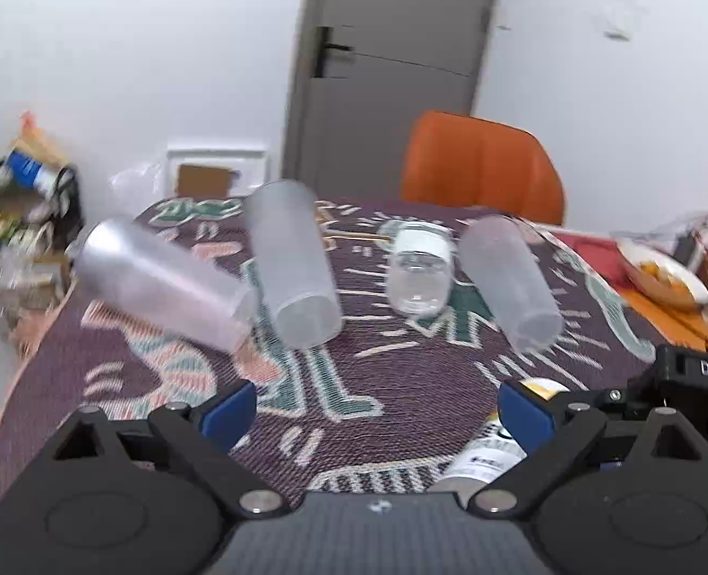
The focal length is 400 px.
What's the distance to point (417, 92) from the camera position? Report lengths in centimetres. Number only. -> 166.1
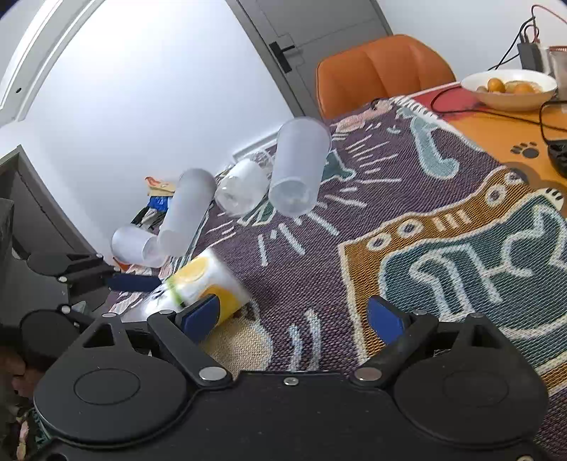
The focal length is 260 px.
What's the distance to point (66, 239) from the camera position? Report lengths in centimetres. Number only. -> 202.3
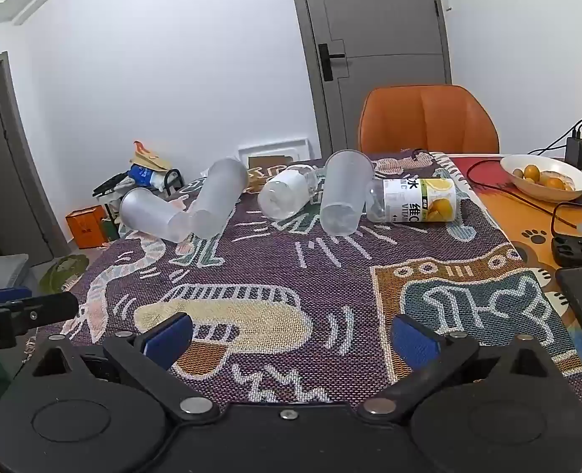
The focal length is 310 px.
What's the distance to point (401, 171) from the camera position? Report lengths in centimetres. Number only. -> 59.5
